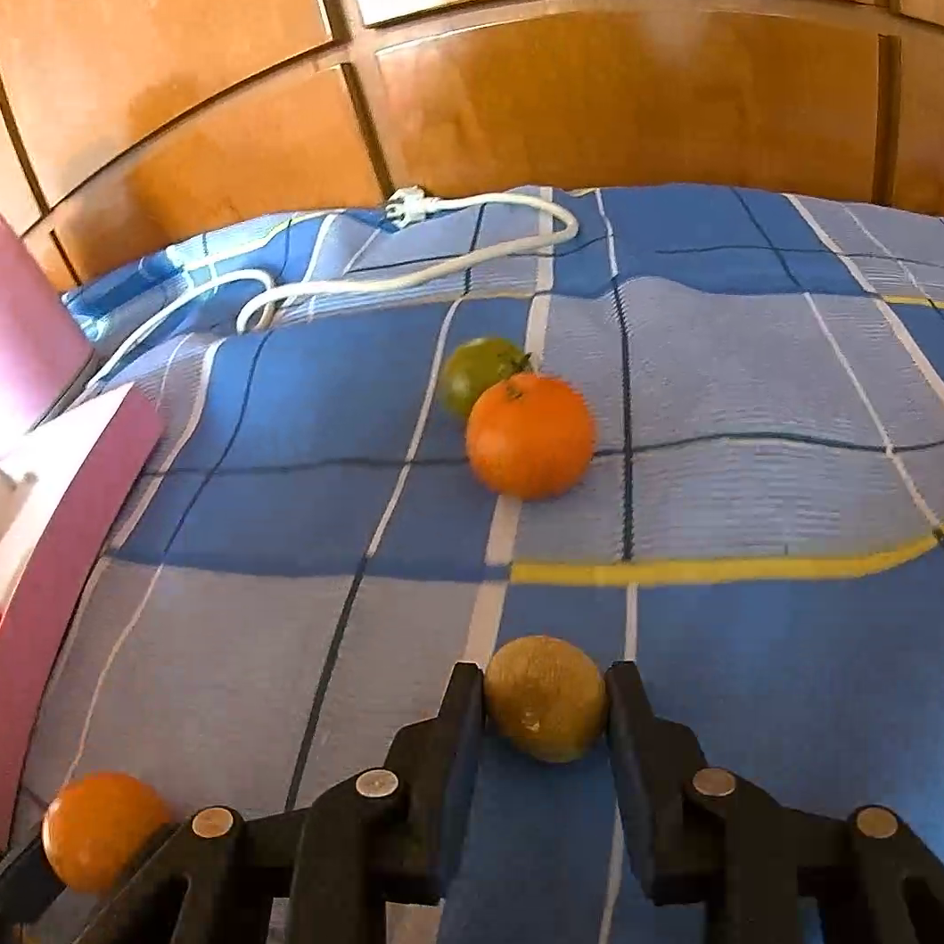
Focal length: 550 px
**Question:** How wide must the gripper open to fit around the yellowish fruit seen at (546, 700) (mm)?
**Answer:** It measures about 28mm.

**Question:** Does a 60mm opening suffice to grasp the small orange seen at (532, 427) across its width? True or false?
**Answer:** true

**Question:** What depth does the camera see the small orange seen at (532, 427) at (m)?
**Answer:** Depth: 0.152m.

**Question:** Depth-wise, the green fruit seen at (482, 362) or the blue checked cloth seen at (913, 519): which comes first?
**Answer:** The blue checked cloth is closest.

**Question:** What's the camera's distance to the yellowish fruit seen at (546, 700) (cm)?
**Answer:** I'd estimate 10.8cm.

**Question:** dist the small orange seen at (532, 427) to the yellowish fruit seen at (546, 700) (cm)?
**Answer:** It comes to 7.8cm.

